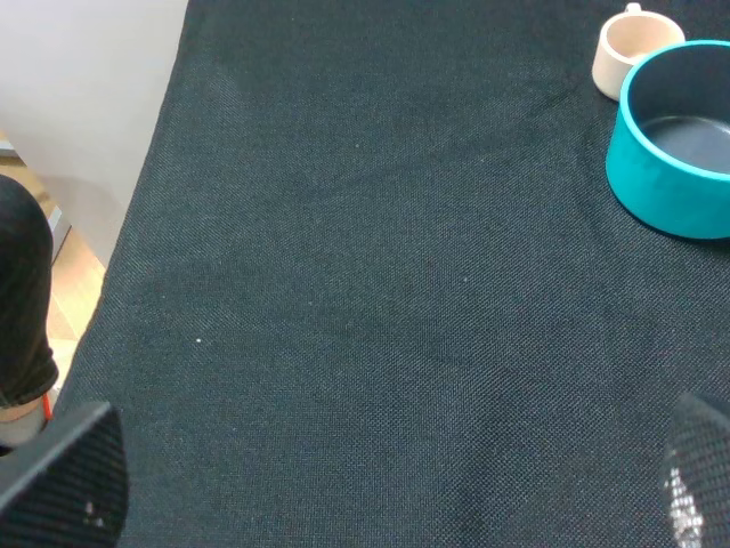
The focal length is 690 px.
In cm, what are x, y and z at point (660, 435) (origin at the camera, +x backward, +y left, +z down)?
(-35.1, -14.8, 8.2)

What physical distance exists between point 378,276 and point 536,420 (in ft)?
0.395

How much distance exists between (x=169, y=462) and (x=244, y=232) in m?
0.145

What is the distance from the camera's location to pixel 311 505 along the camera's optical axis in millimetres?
342

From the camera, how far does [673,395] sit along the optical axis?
1.188 feet

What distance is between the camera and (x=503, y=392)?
0.367 meters

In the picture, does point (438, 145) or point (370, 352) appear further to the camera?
point (438, 145)

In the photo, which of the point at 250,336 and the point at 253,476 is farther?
the point at 250,336

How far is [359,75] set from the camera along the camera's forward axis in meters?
0.501

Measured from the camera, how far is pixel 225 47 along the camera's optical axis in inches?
20.69

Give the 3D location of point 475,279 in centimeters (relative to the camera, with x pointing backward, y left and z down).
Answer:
(-40.5, -6.5, 0.5)

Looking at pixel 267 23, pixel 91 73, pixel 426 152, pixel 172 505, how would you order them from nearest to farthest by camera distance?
pixel 172 505 → pixel 426 152 → pixel 267 23 → pixel 91 73

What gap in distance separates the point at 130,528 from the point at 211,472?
0.045m

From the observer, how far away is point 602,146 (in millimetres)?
454

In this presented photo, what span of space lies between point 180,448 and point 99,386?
61 millimetres

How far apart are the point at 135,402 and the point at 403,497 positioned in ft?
0.498

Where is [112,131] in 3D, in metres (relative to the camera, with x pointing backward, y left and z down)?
(-0.789, 0.284, -0.157)

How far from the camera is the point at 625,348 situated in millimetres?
377

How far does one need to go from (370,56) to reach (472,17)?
0.086 m

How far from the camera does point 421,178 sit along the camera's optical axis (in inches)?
17.63

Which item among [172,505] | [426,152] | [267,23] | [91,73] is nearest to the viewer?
[172,505]

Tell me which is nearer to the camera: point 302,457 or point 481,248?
point 302,457

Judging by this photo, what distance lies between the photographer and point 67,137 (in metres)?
0.792
